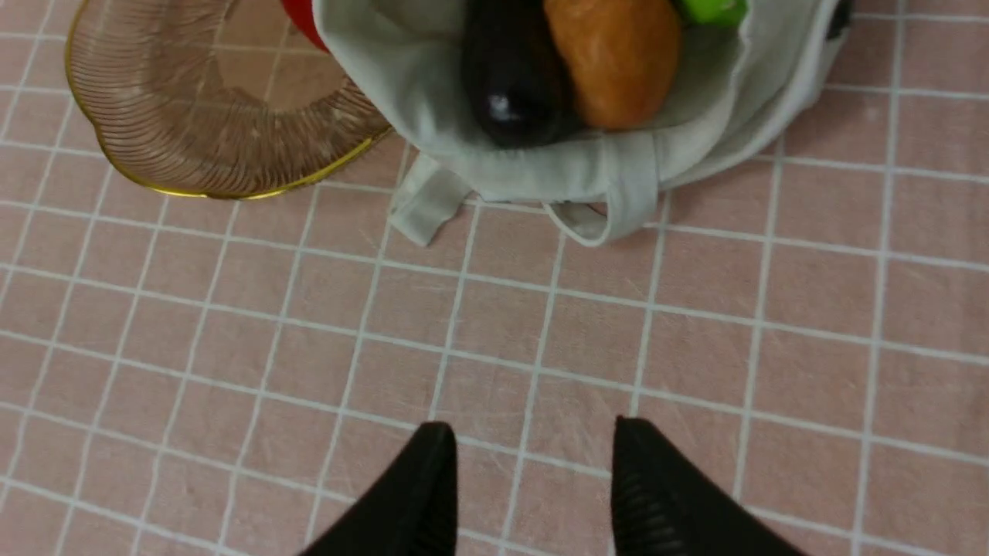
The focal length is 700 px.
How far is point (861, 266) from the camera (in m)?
0.317
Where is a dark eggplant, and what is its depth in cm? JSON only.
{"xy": [513, 68], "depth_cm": 29.2}
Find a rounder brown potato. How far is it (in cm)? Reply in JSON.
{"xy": [616, 35], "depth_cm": 28.5}
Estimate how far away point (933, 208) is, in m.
0.317
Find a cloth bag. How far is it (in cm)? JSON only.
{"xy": [578, 168], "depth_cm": 31.9}
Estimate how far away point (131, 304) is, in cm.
39.1
